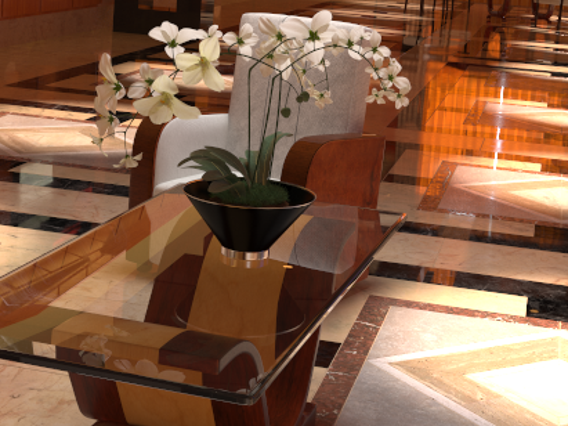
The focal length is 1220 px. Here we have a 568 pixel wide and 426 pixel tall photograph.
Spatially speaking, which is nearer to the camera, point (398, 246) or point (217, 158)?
point (217, 158)

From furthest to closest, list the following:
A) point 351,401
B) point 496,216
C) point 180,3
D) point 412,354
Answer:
point 180,3
point 496,216
point 412,354
point 351,401

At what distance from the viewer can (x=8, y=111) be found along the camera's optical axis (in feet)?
25.4

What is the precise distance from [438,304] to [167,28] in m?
1.81

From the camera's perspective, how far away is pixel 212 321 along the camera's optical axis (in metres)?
2.58

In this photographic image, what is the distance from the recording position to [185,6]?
42.3ft

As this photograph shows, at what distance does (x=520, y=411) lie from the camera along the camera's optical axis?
3559 millimetres

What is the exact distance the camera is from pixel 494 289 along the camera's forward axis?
4.70 meters

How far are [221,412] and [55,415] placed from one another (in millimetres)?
650

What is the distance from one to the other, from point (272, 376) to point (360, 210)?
1.38m

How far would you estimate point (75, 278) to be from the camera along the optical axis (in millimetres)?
2791

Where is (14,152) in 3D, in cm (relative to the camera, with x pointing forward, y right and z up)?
(650, -144, 32)

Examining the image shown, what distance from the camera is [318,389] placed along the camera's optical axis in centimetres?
360

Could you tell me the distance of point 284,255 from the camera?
311 centimetres

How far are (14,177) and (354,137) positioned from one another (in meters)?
2.24

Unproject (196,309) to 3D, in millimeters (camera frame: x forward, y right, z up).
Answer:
(2648, -186, -202)

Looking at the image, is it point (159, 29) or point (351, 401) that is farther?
point (351, 401)

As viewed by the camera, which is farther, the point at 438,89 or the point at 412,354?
the point at 438,89

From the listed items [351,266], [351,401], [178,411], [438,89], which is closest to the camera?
[178,411]

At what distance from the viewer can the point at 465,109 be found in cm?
926

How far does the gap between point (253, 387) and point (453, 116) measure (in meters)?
6.83

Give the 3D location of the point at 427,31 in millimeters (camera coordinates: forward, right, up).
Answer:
(16133, 1908, 2405)

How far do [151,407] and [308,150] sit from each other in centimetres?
143
